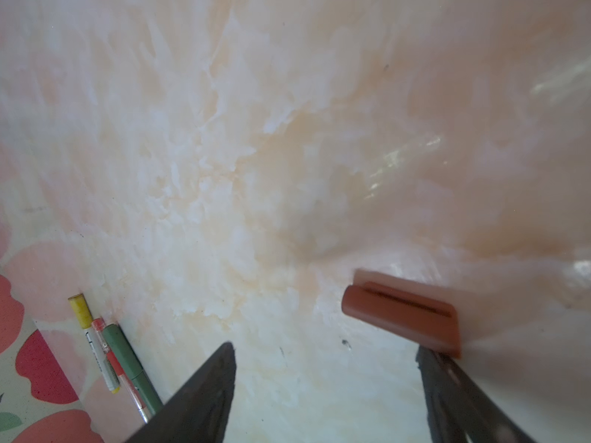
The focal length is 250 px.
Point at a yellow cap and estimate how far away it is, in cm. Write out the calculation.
Pixel: (76, 301)
Endpoints: (74, 295), (89, 327)
Size in pixels = √((89 - 74)² + (327 - 295)²) = 35 px
Actual size ≈ 4.0 cm
Distance = focal length · actual size / size in pixels = 250 · 4.0 / 35 = 28.6 cm
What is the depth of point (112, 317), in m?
0.269
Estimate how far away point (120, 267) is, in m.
0.217
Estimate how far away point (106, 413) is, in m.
0.436
